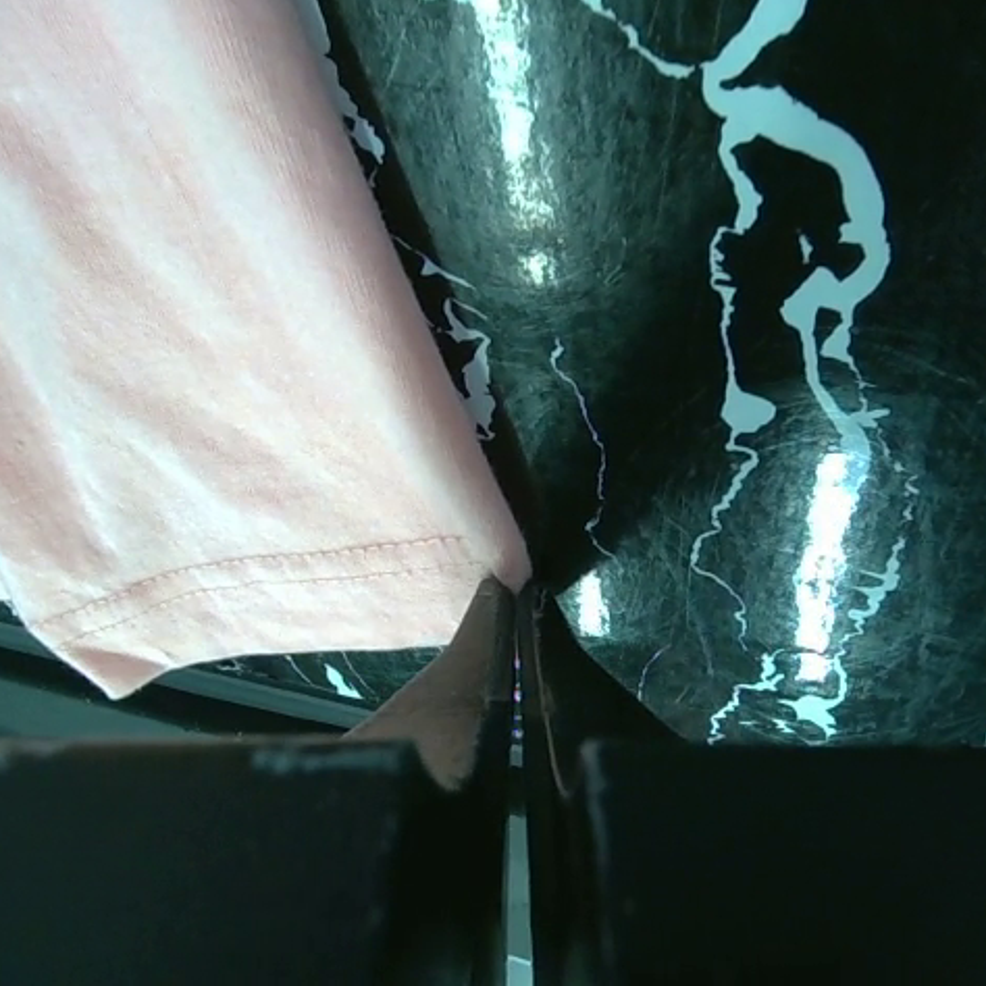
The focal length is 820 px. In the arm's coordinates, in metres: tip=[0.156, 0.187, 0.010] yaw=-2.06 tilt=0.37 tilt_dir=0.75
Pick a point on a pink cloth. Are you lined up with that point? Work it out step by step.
Pink cloth: pixel (159, 414)
Going straight down, the gripper lands at: (521, 590)
Gap right in the image ≈ -0.065 m
Gap up in the image ≈ 0.030 m
Image right, in the arm's axes = (cos(yaw), sin(yaw)) = (cos(-2.06), sin(-2.06)) = (-0.470, -0.883)
Image up, in the arm's axes = (-sin(yaw), cos(yaw)) = (0.883, -0.470)
Move = gap right * image right + gap up * image up = -0.065 * (-0.470, -0.883) + 0.030 * (0.883, -0.470) = (0.057, 0.043) m
New position = tip + move = (0.156, 0.187) + (0.057, 0.043) = (0.213, 0.230) m
Length of the move = sqrt(0.057^2 + 0.043^2) = 0.071 m
Lined up (within 0.02 m)? 0.071 >= 0.02, so no
